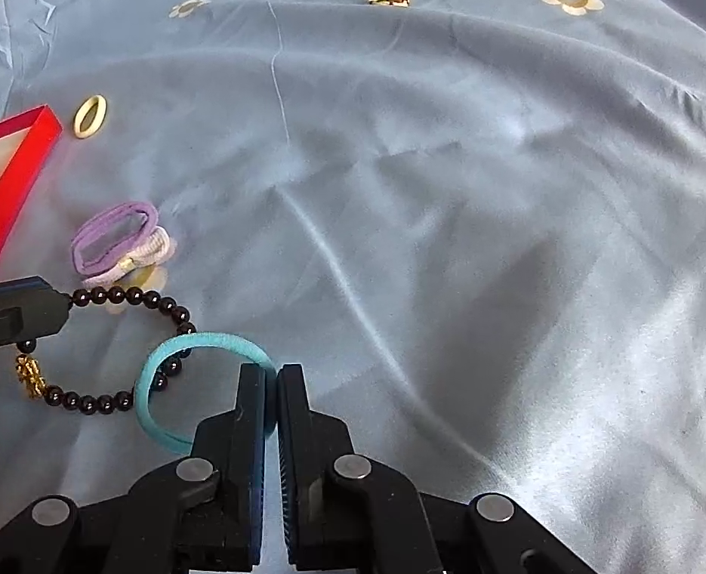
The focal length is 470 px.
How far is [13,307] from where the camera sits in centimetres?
13.2

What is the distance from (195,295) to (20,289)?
7.2cm

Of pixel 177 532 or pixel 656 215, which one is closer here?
pixel 177 532

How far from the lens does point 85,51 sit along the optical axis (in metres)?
0.379

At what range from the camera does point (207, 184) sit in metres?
0.226

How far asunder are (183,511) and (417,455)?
75mm

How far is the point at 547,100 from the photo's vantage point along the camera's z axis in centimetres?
20.1

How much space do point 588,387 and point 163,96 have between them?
30.2 centimetres

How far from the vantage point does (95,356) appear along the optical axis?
17.4 cm

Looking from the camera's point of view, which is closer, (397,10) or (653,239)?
(653,239)

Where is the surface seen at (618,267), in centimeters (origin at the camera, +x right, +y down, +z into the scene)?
(9.2, -0.5, 14.1)

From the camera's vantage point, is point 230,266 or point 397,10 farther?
point 397,10

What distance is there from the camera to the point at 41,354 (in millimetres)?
180

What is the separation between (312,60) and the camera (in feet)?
0.828

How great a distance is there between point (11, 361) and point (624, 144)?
12.07 inches

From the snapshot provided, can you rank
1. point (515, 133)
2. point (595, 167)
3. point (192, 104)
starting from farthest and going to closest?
point (192, 104), point (515, 133), point (595, 167)

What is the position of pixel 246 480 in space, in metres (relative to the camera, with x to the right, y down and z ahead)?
(-0.018, 0.035, 0.078)

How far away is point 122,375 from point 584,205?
192mm

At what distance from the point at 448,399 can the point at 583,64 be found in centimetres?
17.9

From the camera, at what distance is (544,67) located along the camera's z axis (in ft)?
0.668

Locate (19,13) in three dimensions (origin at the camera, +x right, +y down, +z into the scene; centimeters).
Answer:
(-40.0, -34.3, 39.0)

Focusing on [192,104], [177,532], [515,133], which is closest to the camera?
[177,532]

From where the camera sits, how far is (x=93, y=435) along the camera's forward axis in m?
0.149
